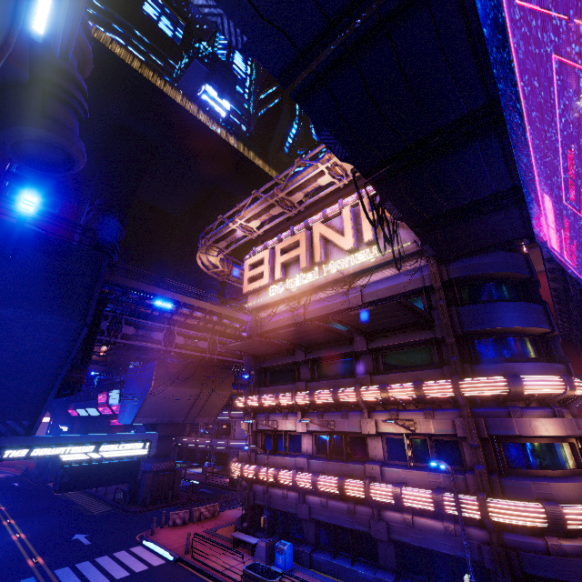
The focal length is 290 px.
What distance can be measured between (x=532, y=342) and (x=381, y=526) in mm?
12016

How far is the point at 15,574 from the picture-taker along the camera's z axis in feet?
53.9

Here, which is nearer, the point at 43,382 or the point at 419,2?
the point at 419,2

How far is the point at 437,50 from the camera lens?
6.85 m

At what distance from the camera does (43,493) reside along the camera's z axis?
34.8 metres

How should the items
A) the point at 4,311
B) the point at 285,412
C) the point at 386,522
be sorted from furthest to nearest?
the point at 285,412 → the point at 386,522 → the point at 4,311

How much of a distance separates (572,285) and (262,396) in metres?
20.4

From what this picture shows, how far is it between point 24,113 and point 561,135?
15723mm

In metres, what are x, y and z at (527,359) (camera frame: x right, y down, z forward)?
(11.40, 3.30, 14.01)

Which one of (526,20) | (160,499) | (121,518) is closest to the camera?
(526,20)

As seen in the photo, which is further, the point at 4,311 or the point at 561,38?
the point at 4,311

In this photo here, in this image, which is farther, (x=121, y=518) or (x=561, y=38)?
(x=121, y=518)

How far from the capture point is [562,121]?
220 inches

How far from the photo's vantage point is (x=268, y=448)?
2194 centimetres

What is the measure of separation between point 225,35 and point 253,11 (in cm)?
77

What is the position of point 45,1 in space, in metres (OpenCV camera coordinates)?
(-6.64, -7.85, 7.89)

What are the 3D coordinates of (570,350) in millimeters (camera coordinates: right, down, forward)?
(27972, 5958, 29109)

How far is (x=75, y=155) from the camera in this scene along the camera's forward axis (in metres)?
11.4

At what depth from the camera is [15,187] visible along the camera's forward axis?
5978cm

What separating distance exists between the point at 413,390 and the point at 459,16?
1413 cm

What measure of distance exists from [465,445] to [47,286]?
18.1 m

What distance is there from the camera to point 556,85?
200 inches

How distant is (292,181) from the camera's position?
2206 centimetres
